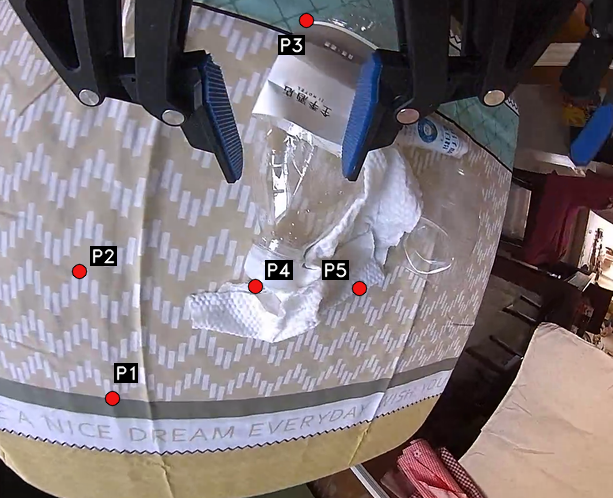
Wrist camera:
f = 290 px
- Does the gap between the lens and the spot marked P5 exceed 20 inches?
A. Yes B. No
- B.
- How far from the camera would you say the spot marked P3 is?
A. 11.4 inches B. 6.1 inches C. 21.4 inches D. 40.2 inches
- B.
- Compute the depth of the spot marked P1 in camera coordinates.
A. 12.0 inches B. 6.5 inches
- B.
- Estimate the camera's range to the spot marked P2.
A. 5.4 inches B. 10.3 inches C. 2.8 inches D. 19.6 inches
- A.
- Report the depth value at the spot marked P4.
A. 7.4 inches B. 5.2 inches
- A.
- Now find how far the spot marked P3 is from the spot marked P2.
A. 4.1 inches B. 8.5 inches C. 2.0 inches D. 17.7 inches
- B.
